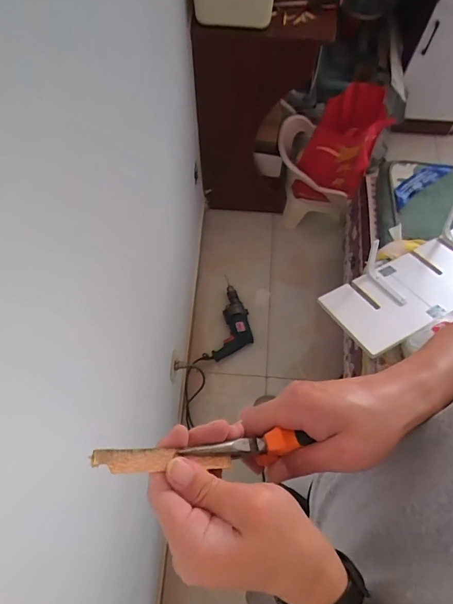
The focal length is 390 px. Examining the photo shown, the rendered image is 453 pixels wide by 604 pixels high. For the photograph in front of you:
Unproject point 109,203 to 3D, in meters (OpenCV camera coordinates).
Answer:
(-0.351, -0.293, 1.209)

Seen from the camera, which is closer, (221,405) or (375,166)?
(221,405)

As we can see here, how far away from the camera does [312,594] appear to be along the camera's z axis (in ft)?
0.792

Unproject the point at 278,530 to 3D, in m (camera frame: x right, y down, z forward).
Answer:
(0.032, 0.139, 0.233)

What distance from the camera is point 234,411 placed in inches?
58.52

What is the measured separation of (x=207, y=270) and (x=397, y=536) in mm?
1506

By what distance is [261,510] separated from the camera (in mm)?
235

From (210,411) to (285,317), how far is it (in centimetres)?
49.6

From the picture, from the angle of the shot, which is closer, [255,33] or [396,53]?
[255,33]

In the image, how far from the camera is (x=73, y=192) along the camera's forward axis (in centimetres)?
118.0

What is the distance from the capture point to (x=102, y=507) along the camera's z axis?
1.268 m

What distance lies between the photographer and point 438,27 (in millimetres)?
1487

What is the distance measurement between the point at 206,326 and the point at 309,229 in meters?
0.633

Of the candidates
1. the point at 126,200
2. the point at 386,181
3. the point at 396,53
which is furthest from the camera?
the point at 396,53

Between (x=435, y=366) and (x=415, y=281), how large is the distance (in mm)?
874

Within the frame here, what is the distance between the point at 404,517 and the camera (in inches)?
11.26

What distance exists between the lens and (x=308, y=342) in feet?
5.389

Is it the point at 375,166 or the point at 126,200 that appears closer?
the point at 126,200

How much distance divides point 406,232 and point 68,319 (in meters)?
1.131

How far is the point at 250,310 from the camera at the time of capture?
63.85 inches

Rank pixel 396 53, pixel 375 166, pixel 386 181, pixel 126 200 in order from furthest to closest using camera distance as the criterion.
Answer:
pixel 375 166 > pixel 396 53 > pixel 386 181 > pixel 126 200

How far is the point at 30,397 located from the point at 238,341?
2.502 ft

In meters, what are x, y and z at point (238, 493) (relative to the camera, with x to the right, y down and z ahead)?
(0.008, 0.123, 0.247)
